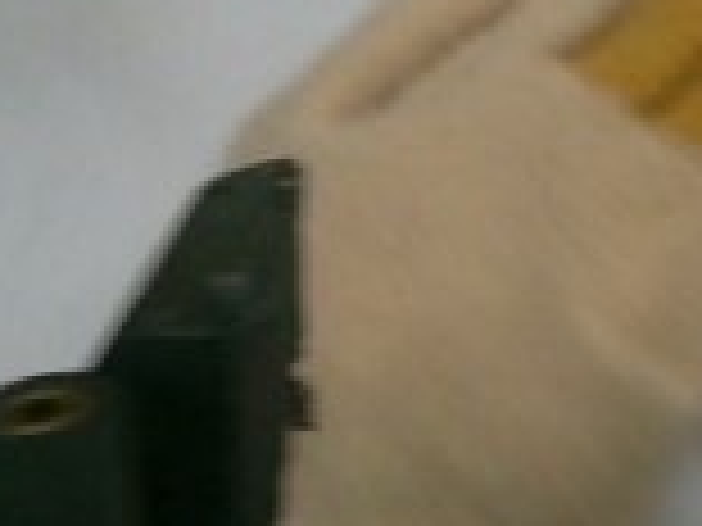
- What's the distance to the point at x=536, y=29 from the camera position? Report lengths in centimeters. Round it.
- Close to 17 cm.
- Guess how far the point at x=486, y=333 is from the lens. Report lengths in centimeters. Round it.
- 14 cm, roughly.
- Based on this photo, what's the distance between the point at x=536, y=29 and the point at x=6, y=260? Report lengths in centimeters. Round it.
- 11 cm or so.
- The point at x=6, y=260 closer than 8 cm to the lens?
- No.
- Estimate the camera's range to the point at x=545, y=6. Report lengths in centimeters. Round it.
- 18 cm, roughly.
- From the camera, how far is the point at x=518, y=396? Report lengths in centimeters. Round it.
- 14 cm or so.
